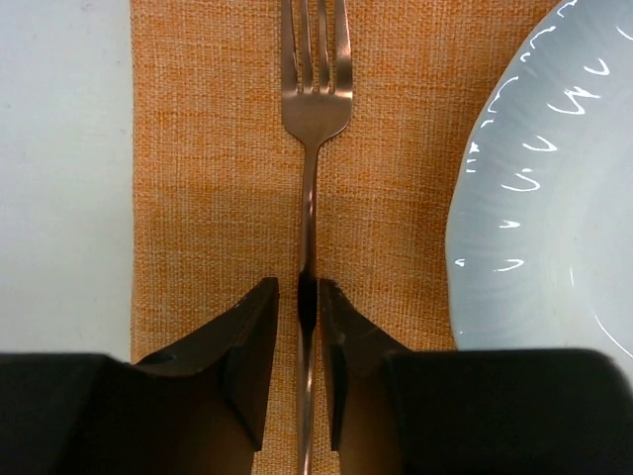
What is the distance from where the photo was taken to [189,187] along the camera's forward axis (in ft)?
0.490

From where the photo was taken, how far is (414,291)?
5.77 inches

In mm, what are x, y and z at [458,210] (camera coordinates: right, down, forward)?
(39, -9, 107)

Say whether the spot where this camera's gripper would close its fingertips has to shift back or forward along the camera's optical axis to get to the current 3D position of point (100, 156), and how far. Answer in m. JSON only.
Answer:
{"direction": "forward", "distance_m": 0.022}

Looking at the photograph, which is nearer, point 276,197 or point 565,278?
point 565,278

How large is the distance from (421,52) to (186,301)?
128mm

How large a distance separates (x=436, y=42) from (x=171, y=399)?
0.135 meters

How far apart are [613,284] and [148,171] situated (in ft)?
0.551

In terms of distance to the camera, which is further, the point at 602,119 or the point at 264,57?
the point at 264,57

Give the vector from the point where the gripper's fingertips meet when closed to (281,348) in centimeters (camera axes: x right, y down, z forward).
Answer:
(-1.0, 2.7, 0.8)

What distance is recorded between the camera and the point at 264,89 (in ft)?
0.469

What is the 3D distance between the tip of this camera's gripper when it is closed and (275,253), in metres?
0.017

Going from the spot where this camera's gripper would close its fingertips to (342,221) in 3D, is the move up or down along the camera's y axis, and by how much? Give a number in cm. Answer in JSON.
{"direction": "up", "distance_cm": 2.4}

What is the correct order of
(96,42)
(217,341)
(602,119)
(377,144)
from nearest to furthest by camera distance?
(217,341), (602,119), (377,144), (96,42)

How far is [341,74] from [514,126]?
0.063 metres

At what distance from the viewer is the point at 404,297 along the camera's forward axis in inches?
5.81

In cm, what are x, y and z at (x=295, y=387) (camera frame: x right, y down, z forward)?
(-1.0, 6.0, 16.0)

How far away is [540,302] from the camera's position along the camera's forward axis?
0.113 m

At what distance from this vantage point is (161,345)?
0.157 meters

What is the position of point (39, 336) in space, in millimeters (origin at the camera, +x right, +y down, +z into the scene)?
(-142, 48, 194)

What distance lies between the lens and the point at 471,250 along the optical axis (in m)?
0.108

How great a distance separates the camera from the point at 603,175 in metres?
0.116

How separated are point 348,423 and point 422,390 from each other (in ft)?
0.118

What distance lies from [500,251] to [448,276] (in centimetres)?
1.6

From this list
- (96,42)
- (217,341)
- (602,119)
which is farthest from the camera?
(96,42)

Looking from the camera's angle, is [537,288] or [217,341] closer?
[217,341]

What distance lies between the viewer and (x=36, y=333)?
19.4 centimetres
